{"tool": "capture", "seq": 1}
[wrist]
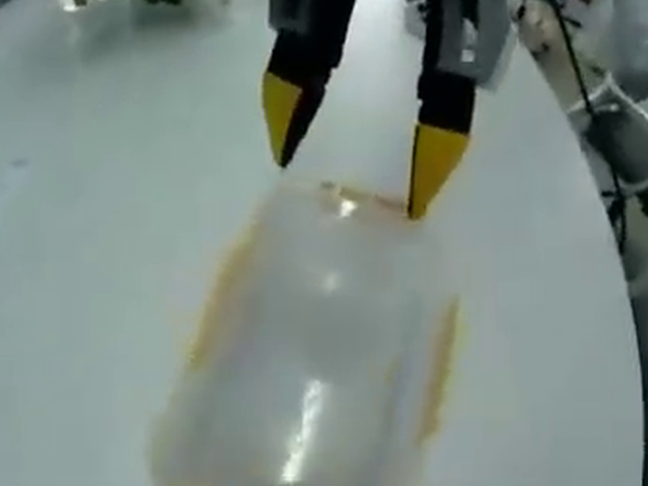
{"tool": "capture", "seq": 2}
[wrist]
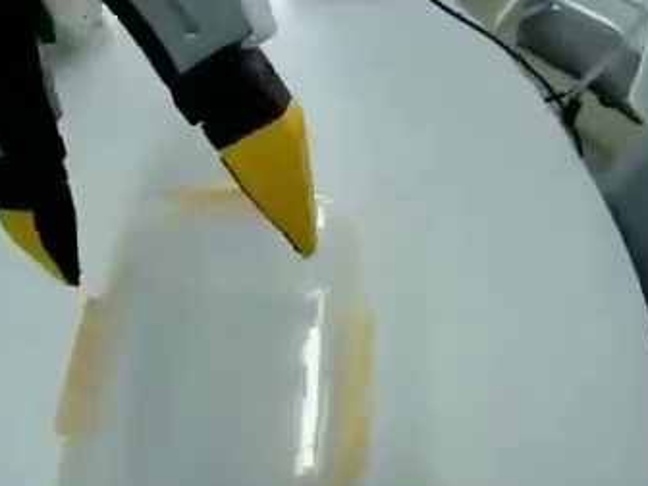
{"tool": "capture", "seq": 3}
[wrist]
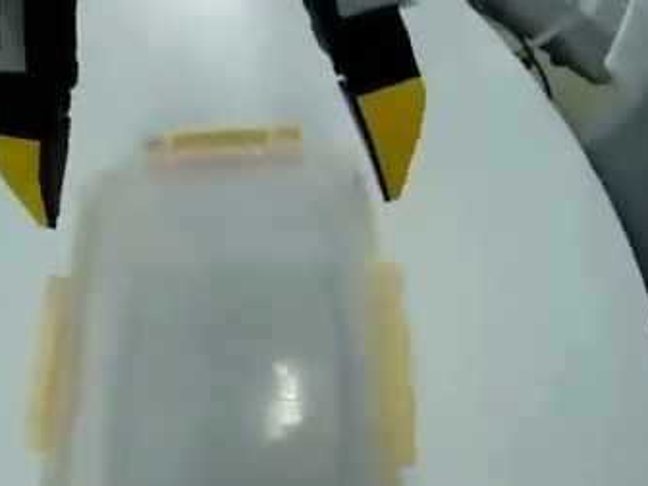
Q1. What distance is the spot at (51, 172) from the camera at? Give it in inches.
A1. 4.5

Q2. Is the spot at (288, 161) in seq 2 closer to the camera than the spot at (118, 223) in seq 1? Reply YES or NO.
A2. YES

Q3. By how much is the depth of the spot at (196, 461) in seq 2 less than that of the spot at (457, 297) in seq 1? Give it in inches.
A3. 4.1

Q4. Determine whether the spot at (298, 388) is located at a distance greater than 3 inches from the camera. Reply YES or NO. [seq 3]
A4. YES

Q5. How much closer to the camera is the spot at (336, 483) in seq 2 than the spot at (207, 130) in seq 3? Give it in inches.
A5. 3.0

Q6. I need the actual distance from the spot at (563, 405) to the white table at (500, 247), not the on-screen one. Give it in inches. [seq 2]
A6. 4.1

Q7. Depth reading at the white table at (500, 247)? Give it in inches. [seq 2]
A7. 9.8

